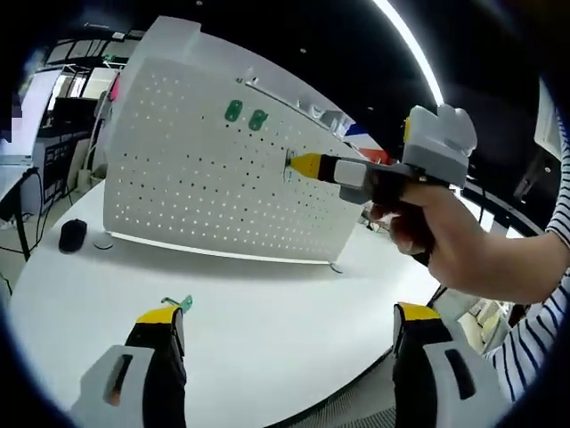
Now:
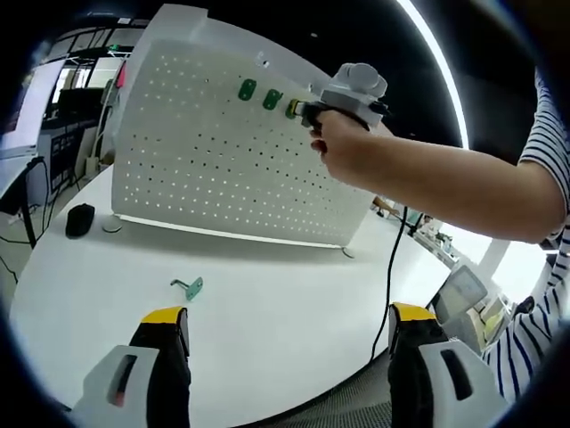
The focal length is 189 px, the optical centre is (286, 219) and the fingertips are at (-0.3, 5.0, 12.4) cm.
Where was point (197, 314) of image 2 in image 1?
[189, 330]
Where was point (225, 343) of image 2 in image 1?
[218, 357]
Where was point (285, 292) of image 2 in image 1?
[275, 309]
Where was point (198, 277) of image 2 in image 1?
[188, 295]
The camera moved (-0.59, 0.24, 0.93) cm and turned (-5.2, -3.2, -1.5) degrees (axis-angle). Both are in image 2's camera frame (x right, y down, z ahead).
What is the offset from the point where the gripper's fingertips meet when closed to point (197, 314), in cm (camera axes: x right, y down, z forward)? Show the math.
Same point in image 1: (189, 330)
Lens distortion: too large to triangulate
Estimated depth ≈ 22.0 cm
Right of the camera ≈ -12.6 cm
Down from the camera ≈ 13.3 cm
From the fingertips = (right, down, depth) − fingertips = (-12.6, 13.3, 22.0) − (-0.3, 5.0, 12.4) = (-12.3, 8.3, 9.6) cm
Between the fingers? no
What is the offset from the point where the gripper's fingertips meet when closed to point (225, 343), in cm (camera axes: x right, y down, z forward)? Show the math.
Same point in image 1: (218, 357)
Lens distortion: too large to triangulate
Estimated depth ≈ 20.0 cm
Right of the camera ≈ -8.0 cm
Down from the camera ≈ 16.3 cm
From the fingertips = (right, down, depth) − fingertips = (-8.0, 16.3, 20.0) − (-0.3, 5.0, 12.4) = (-7.7, 11.3, 7.6) cm
Between the fingers? no
